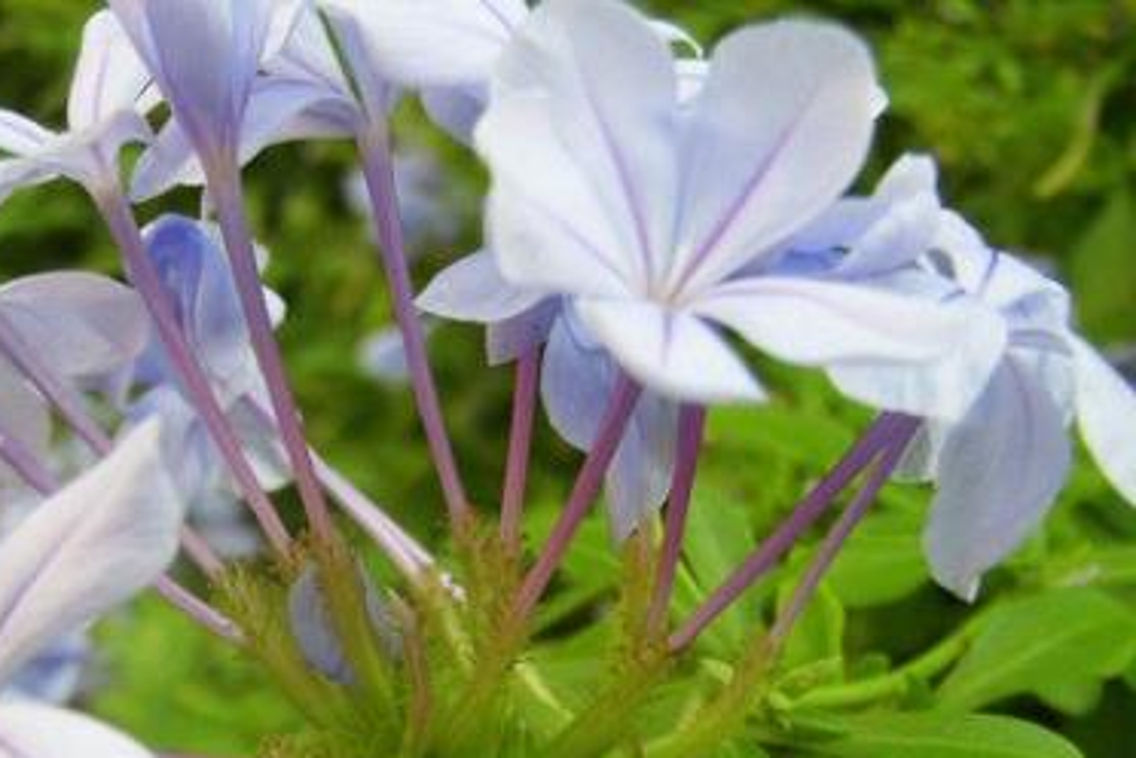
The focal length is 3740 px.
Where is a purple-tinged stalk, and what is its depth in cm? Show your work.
Location: (410, 313)
Opposite edges: (367, 129), (456, 524)
Span in pixels = √((456 − 367)² + (524 − 129)²) = 405 px
Physical span ≈ 2.4 cm
Distance = focal length × physical span ÷ span in pixels = 3740 × 2.4 ÷ 405 = 22.2 cm
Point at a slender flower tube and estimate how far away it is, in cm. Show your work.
Location: (792, 527)
Opposite edges: (670, 649), (902, 417)
Span in pixels = √((902 − 670)² + (649 − 417)²) = 328 px
Physical span ≈ 1.9 cm
Distance = focal length × physical span ÷ span in pixels = 3740 × 1.9 ÷ 328 = 21.7 cm
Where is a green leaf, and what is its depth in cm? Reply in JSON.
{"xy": [951, 744], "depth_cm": 22.0}
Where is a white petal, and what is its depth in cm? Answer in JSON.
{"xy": [77, 557], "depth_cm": 19.0}
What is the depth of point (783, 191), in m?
0.195
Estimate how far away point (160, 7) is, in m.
0.210
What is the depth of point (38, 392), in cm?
22.6
